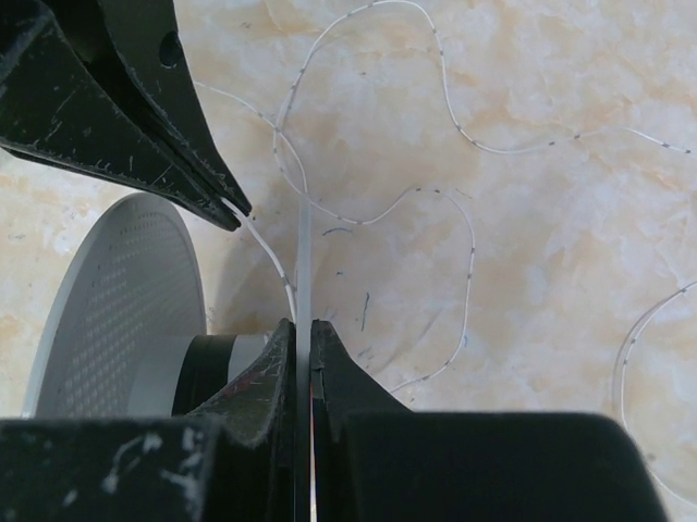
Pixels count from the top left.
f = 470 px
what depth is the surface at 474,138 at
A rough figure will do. approx. 0.32m
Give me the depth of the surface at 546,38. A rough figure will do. approx. 0.32m
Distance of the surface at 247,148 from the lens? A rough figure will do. approx. 0.31m
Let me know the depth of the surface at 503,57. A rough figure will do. approx. 0.32m
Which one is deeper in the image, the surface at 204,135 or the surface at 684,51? the surface at 684,51
